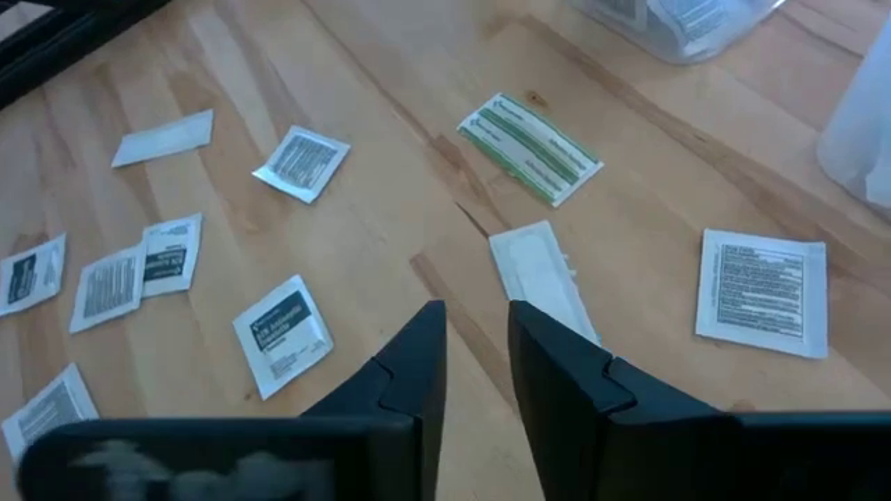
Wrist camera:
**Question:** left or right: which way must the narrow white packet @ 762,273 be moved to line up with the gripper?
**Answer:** Left.

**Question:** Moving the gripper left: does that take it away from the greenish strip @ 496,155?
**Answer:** Yes.

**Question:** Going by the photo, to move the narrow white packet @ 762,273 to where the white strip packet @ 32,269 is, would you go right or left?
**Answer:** Left.

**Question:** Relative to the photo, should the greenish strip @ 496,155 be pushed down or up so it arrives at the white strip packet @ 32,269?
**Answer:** Down.

